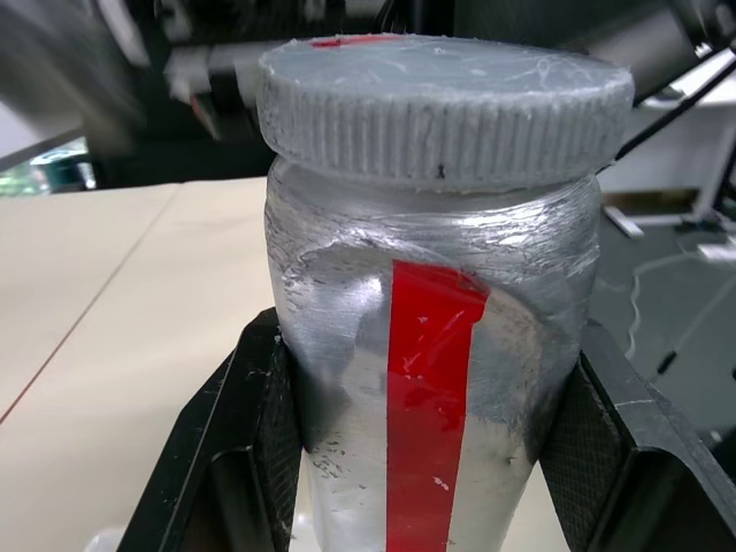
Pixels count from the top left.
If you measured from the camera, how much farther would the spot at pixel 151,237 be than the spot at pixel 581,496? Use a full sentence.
With the spot at pixel 581,496 set to zero depth, the spot at pixel 151,237 sits at 41.6 centimetres.
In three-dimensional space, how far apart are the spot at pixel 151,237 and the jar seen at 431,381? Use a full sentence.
The spot at pixel 151,237 and the jar seen at 431,381 sit about 48.6 centimetres from each other.
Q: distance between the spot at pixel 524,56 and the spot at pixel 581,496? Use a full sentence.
The real-world distance between the spot at pixel 524,56 and the spot at pixel 581,496 is approximately 6.5 centimetres.
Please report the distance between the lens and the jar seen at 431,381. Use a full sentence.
From the viewpoint of this photo, the jar seen at 431,381 is 6.2 centimetres away.
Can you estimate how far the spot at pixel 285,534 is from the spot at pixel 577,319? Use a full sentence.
From the spot at pixel 577,319 to the spot at pixel 285,534 it is 5.6 centimetres.
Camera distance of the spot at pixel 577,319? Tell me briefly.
The spot at pixel 577,319 sits 6.4 centimetres from the camera.
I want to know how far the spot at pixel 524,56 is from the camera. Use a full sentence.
Seen from the camera, the spot at pixel 524,56 lies at a depth of 6.6 centimetres.
